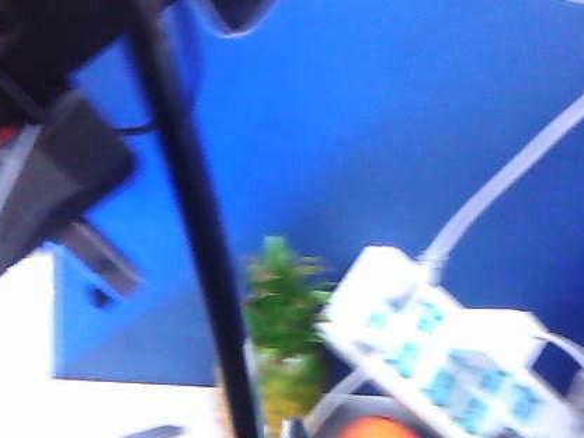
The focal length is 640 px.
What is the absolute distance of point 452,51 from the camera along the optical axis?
48.2cm

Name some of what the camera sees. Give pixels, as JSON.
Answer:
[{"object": "black cable", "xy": [180, 195]}]

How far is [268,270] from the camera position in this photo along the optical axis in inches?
20.04

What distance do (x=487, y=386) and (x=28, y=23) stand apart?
0.534 metres

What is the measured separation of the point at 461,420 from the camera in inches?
22.80

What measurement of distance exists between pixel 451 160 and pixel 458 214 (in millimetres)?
57

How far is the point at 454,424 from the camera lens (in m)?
0.576

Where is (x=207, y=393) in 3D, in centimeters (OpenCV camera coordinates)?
(-8.4, 17.5, 66.2)

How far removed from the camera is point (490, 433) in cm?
58.6

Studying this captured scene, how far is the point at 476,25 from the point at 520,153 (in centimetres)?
12.6

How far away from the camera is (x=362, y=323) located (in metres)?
0.552

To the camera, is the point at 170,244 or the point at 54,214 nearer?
the point at 54,214

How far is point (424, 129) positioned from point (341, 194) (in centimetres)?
9.0

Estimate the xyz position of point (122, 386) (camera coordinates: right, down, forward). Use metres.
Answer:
(-0.165, 0.164, 0.653)

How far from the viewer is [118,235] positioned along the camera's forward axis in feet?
1.835

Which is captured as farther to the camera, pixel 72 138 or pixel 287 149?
pixel 287 149

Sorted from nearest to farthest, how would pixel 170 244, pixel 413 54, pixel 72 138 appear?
pixel 72 138 → pixel 413 54 → pixel 170 244

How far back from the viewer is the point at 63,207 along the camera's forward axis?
0.168 metres
